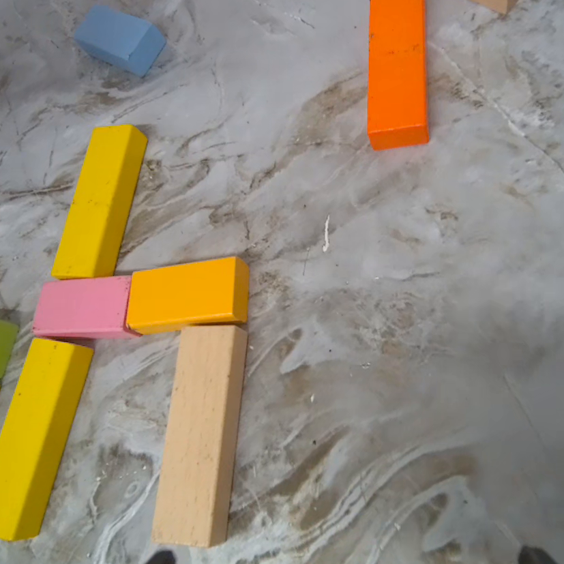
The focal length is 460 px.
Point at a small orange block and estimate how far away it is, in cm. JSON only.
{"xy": [397, 27], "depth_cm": 23.6}
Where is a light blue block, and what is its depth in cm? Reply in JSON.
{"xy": [111, 35], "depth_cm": 29.8}
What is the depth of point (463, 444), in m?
0.19
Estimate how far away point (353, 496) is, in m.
0.19
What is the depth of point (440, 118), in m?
0.23
